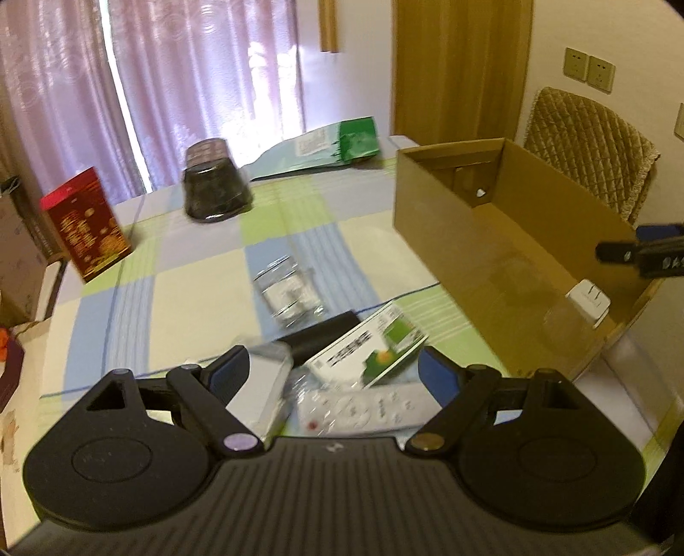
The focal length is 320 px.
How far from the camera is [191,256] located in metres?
0.450

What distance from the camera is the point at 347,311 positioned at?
0.369 m

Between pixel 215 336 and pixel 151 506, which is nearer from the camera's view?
pixel 151 506

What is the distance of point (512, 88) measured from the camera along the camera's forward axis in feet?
2.480

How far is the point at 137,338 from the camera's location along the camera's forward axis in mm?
343

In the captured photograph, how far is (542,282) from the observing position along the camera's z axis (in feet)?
0.721

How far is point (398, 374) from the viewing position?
30.7 cm

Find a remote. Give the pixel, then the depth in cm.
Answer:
[364,409], 25.2 cm

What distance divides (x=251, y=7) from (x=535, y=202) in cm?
132.8

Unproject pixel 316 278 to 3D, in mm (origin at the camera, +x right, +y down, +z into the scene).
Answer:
(-24, 7, 410)

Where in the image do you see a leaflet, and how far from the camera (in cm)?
(370,349), 29.4 cm

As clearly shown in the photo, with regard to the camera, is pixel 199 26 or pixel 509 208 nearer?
pixel 509 208

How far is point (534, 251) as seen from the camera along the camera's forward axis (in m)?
0.426

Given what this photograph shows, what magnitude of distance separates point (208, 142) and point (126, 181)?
1036 mm

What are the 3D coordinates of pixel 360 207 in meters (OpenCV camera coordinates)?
(0.041, -0.109, 0.520)

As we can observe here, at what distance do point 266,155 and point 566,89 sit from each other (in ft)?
2.814

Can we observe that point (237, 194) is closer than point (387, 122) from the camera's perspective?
Yes

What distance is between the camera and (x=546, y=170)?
0.372 metres

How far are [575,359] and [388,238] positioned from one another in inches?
12.27
